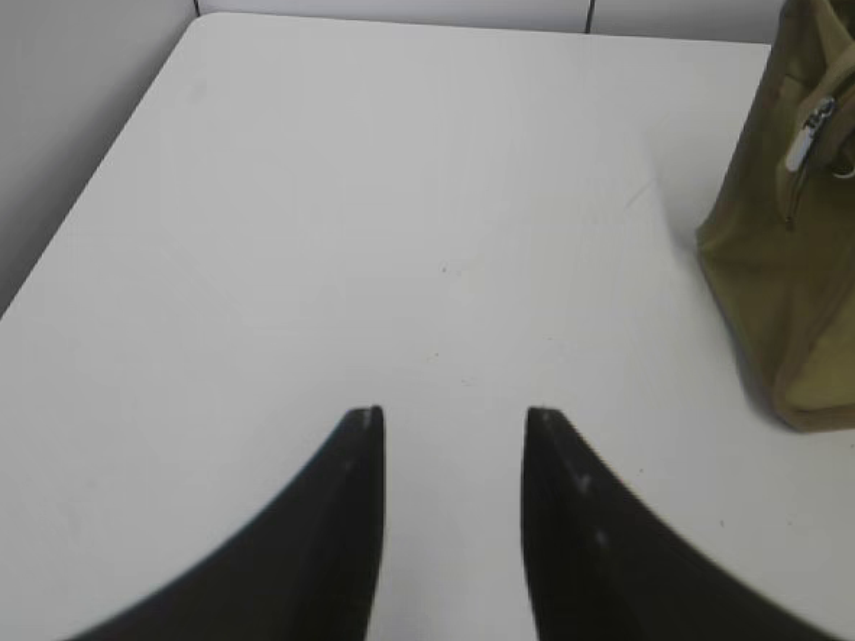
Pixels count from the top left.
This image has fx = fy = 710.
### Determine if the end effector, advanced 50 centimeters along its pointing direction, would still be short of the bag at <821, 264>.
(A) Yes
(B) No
B

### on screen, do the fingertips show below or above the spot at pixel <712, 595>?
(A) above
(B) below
A

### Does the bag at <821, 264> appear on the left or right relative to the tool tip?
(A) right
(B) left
A

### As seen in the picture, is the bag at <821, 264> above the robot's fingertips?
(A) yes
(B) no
A

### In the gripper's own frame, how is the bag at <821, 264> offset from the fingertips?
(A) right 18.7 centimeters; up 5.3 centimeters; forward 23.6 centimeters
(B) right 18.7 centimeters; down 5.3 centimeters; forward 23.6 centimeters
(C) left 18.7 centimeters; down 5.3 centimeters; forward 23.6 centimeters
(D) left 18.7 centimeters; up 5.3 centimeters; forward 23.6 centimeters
B

